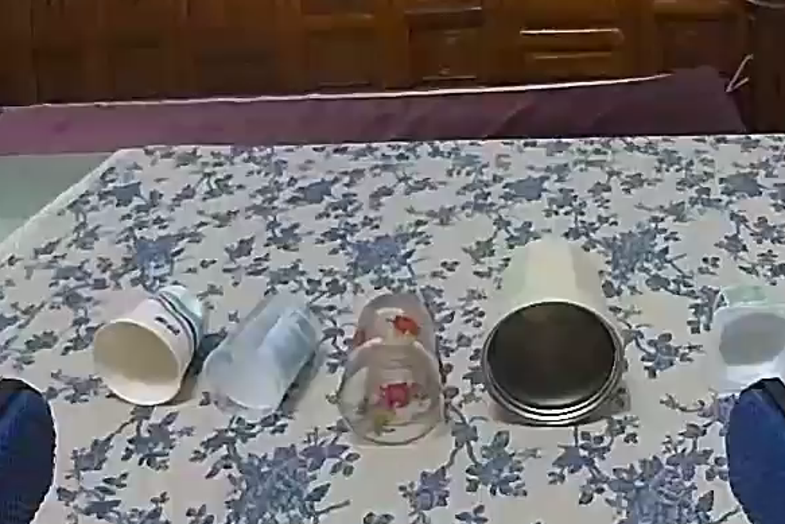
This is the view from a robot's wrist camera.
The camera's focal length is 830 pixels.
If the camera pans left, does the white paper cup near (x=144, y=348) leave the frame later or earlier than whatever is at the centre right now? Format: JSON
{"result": "later"}
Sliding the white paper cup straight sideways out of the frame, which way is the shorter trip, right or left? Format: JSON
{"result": "left"}
